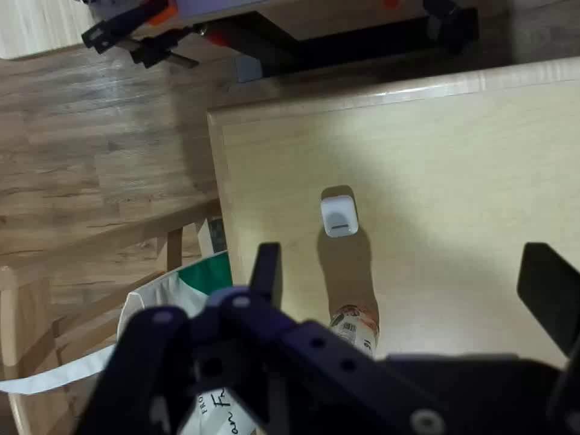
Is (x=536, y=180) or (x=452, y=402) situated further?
(x=536, y=180)

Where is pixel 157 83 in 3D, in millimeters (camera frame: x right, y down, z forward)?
(-433, -444, 1501)

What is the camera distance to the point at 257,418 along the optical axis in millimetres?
107

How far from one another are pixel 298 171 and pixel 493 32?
926 mm

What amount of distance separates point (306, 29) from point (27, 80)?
1.03 m

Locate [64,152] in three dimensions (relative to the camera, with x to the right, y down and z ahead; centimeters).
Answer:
(-80.1, -23.2, 164.7)

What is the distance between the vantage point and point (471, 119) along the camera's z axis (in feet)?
1.71

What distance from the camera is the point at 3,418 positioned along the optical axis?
6.224ft

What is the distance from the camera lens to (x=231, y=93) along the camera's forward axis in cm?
139.6

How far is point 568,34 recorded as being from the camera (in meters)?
1.14

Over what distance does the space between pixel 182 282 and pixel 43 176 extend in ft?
3.98

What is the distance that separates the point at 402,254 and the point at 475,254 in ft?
0.30

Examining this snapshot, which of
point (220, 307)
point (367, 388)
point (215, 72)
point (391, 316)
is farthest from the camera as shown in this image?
point (215, 72)

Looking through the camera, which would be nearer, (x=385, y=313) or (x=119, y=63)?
(x=385, y=313)

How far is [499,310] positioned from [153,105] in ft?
4.28

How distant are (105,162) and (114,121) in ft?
0.49

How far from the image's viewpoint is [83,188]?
1.65m

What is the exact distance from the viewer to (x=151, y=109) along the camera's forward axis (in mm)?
1525

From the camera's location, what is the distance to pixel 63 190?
1.68m

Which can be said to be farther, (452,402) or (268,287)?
(268,287)

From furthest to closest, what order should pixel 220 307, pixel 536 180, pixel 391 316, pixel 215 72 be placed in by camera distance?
pixel 215 72 > pixel 391 316 > pixel 536 180 > pixel 220 307

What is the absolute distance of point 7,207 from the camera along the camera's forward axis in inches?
69.14

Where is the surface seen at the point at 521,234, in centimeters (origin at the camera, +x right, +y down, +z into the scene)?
(28.8, 2.1, 53.1)
